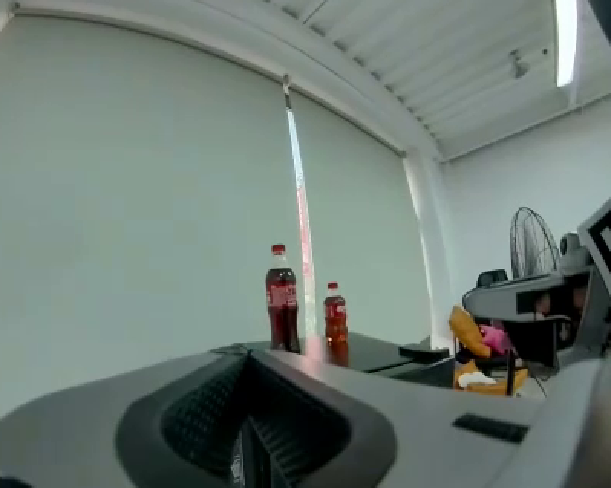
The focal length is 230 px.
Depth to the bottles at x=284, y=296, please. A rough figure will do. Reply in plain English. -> Seen from the camera, the bottles at x=284, y=296 lies at a depth of 43 cm.
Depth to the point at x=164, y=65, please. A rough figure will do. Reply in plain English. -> Seen from the camera, the point at x=164, y=65 lies at a depth of 79 cm.
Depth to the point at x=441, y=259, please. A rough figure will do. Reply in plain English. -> Seen from the camera, the point at x=441, y=259 lies at a depth of 225 cm.
